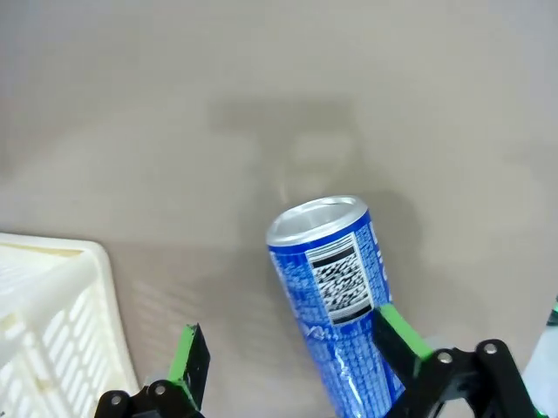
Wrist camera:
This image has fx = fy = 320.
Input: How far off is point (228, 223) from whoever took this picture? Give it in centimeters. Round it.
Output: 17 centimeters
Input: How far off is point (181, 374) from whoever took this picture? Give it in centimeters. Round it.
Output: 10 centimeters
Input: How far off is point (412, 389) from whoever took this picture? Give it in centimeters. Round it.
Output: 7 centimeters
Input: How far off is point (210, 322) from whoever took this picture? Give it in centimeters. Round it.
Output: 18 centimeters
